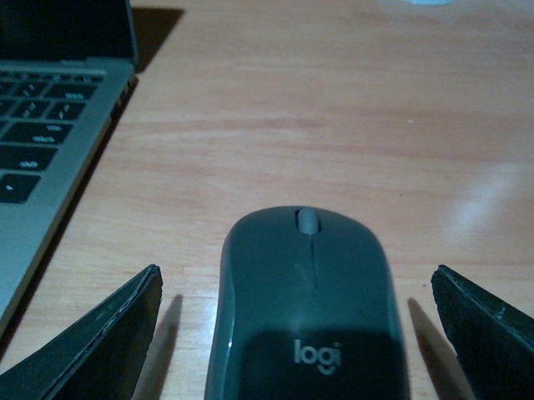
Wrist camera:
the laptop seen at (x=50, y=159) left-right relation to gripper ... left
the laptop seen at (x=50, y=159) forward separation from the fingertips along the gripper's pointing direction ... 6.2 centimeters
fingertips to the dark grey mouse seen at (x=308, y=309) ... 1.5 centimeters
